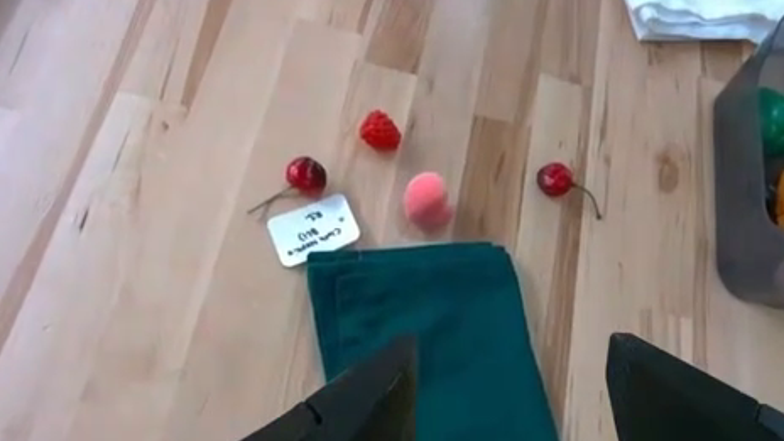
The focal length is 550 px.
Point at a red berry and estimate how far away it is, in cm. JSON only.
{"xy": [379, 130], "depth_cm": 35.1}
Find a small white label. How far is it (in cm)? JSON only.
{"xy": [313, 227], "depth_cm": 33.7}
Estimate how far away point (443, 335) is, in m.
0.328
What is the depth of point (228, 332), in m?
0.311
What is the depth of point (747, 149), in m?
0.381
